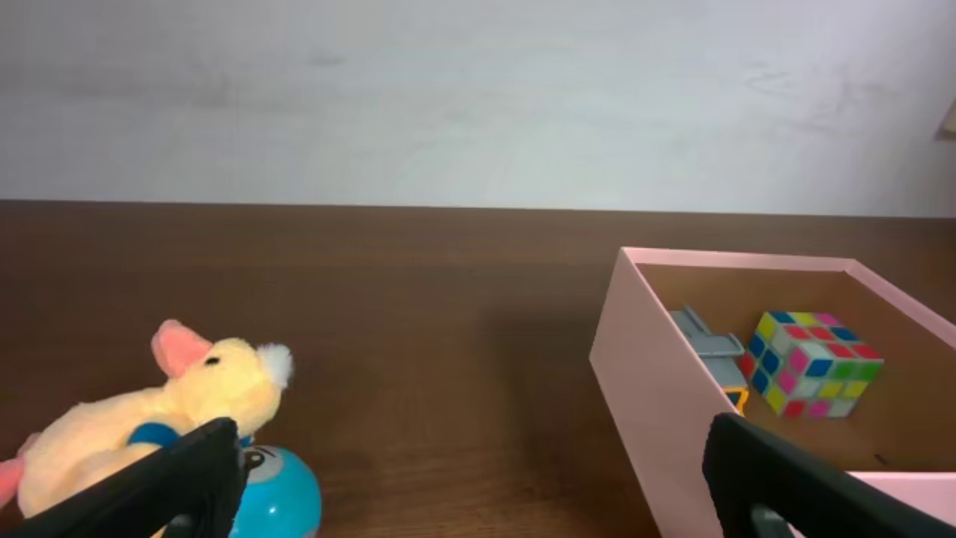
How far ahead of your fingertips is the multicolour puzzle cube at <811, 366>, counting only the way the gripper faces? The axial distance from the jaws to the multicolour puzzle cube at <811, 366> is 7.9 inches.
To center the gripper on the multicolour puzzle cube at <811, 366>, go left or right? Measured against the claw, the multicolour puzzle cube at <811, 366> lies right.
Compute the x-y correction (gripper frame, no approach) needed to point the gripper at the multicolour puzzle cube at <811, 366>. In gripper coordinates, pointing the fingers straight at the multicolour puzzle cube at <811, 366> calls for a shift of 9.1 inches to the right and 5.3 inches down.
